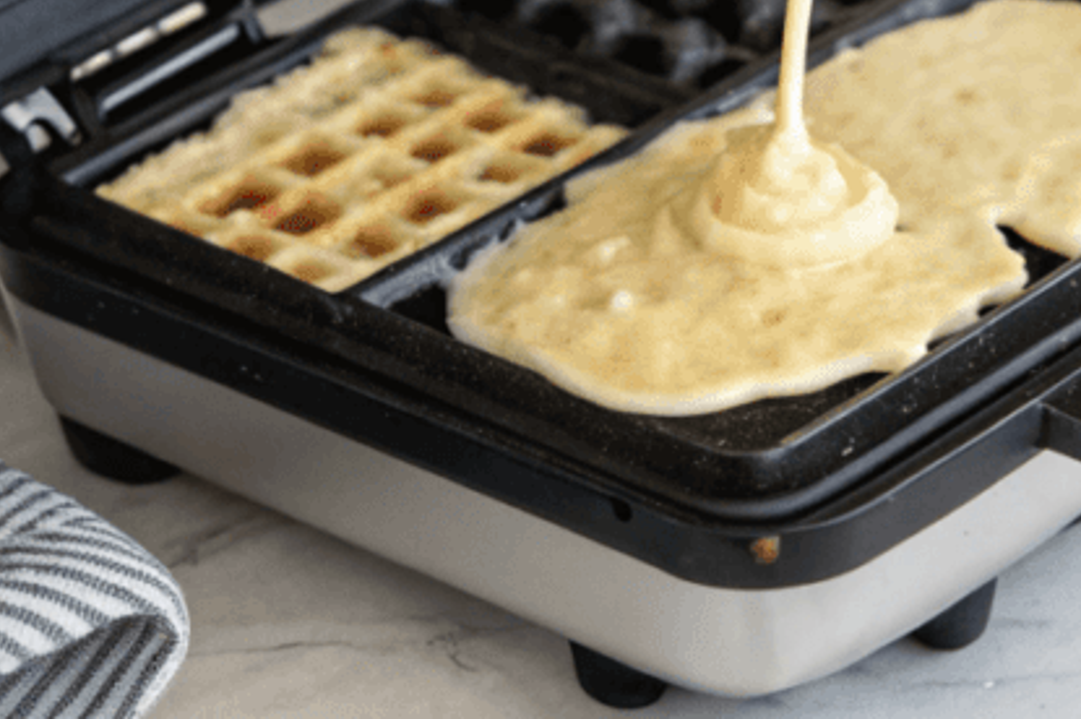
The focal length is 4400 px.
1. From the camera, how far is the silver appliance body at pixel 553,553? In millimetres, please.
823 millimeters
